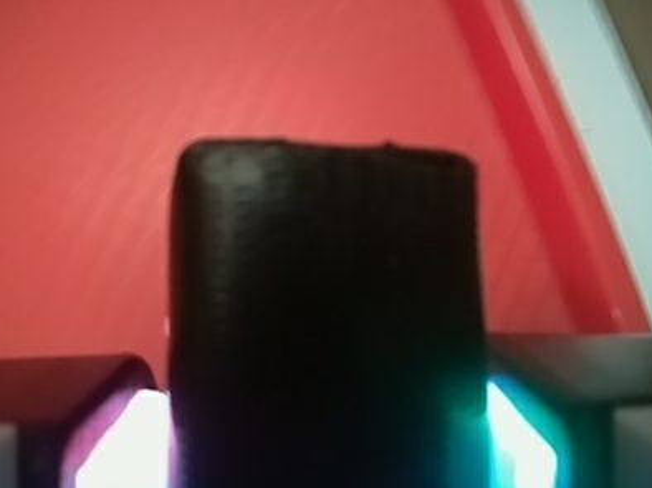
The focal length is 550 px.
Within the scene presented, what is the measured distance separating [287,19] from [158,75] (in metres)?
0.045

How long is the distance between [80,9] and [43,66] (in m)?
0.022

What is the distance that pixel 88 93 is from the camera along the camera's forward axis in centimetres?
15.9

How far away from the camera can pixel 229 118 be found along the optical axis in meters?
0.165

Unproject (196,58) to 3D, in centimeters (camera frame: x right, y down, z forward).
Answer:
(-4.0, -5.8, 16.4)

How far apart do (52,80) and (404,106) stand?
11.0 cm

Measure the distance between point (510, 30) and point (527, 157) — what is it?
0.039 meters

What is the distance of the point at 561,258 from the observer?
172mm

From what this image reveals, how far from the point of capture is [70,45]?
0.518ft

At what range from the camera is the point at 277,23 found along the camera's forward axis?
6.61 inches

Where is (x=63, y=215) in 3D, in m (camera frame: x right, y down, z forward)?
(-0.078, -0.008, 0.158)

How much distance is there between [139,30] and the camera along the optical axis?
161 millimetres

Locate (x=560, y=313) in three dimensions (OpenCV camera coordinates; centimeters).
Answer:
(7.5, 2.2, 17.9)

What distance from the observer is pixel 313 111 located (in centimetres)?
16.9

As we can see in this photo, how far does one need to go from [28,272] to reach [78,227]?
0.065ft

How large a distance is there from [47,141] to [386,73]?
108mm

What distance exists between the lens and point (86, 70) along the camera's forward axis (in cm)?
15.9

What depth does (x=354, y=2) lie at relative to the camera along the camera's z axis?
0.171 meters
